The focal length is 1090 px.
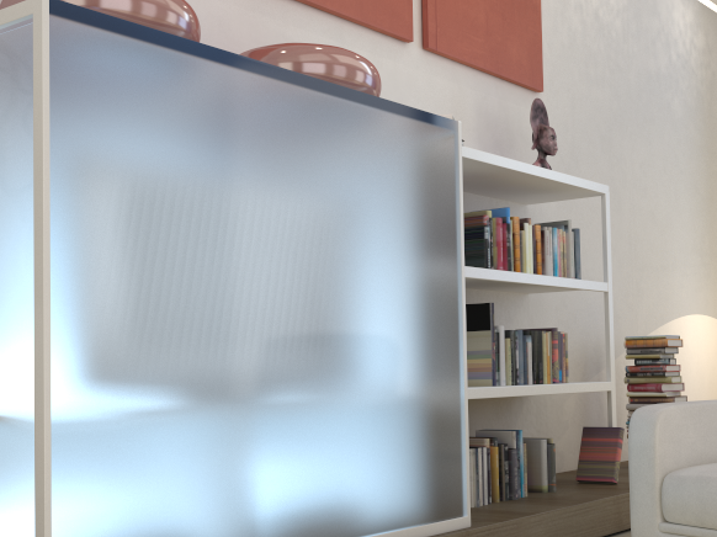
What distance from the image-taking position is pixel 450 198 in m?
3.72

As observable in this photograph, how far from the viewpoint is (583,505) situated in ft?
13.9

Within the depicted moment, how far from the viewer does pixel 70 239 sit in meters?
2.52

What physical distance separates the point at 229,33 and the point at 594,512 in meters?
2.31

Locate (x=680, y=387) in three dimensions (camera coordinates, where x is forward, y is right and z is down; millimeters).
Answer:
(5666, 1701, 627)

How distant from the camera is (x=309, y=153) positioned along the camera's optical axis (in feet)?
10.4

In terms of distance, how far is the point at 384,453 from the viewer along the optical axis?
11.0 ft

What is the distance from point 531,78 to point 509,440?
1973 millimetres

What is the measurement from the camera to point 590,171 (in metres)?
6.01

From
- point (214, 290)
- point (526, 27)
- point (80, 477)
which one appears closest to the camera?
point (80, 477)

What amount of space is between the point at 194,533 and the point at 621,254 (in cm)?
407

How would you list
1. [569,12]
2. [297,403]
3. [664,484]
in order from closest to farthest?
[297,403]
[664,484]
[569,12]

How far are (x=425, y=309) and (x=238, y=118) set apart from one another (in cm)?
96

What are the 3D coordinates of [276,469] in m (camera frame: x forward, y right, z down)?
(2.97, -0.22, 0.55)

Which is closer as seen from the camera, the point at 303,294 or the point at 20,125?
the point at 20,125

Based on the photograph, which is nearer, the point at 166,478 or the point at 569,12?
the point at 166,478

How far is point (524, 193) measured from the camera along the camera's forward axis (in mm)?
5094

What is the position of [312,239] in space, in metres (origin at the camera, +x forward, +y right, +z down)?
(3.16, -0.13, -0.08)

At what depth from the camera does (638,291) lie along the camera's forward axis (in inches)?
251

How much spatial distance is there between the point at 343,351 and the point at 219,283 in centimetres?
52

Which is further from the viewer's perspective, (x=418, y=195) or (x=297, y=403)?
(x=418, y=195)

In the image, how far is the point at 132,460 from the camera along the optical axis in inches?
102

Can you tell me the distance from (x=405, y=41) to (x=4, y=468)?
9.21ft
